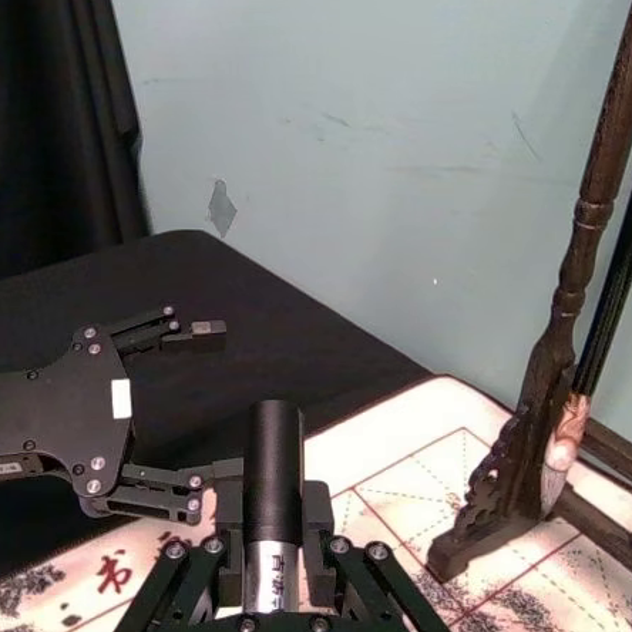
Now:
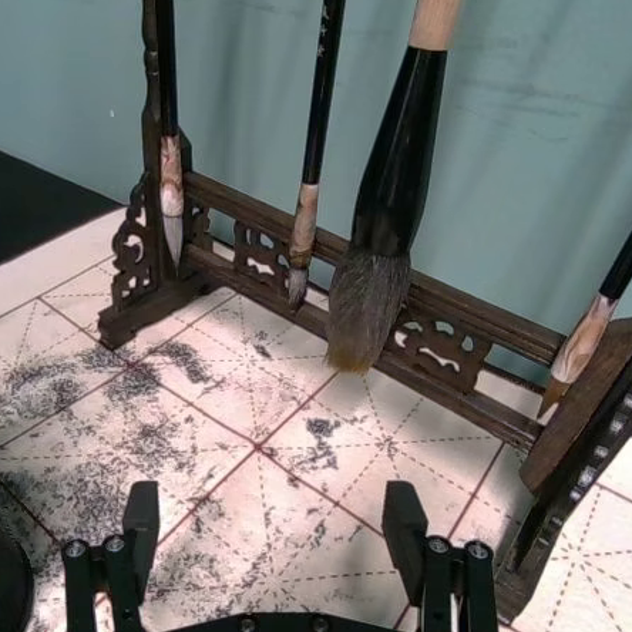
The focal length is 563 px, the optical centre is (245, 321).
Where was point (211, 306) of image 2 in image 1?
[558, 542]
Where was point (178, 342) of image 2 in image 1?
[522, 590]
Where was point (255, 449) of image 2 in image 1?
out of view
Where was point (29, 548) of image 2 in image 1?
out of view
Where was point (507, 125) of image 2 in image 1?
out of view
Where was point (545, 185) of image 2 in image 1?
out of view
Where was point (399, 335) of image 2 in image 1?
out of view
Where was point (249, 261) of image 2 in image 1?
out of view
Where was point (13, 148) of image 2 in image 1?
[312, 289]
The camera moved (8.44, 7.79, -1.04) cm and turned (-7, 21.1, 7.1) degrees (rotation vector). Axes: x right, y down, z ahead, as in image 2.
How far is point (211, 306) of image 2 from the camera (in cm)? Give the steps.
In image 1: (558, 542)
Lens distortion: small
Without the rotation = (558, 542) rotated by (7, -21.1, -7.1) degrees = (335, 422)
Shift in x = 335 - 211 = 124 px
Pixels from centre = 335 - 245 = 90 px
Depth = (focal length * move right - pixels from centre * move ahead) / shift = (563 * 8.44 - 90 * (-1.04)) / 124 = (4751.72 - (-93.6)) / 124 = 4845.32 / 124 = 39.1 cm
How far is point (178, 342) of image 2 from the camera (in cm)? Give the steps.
In image 1: (522, 590)
Lens distortion: small
Without the rotation = (522, 590) rotated by (7, -21.1, -7.1) degrees = (311, 468)
Shift in x = 311 - 178 = 133 px
Pixels from centre = 311 - 245 = 66 px
Depth = (focal length * move right - pixels from centre * move ahead) / shift = (563 * 8.44 - 66 * (-1.04)) / 133 = (4751.72 - (-68.64)) / 133 = 4820.36 / 133 = 36.2 cm
